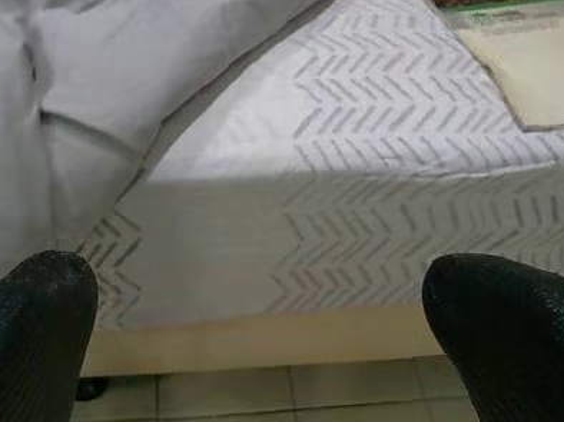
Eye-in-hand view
**Find the bare patterned mattress. Give the pixel, then the depth in centimetres.**
(371, 166), 48.2 centimeters

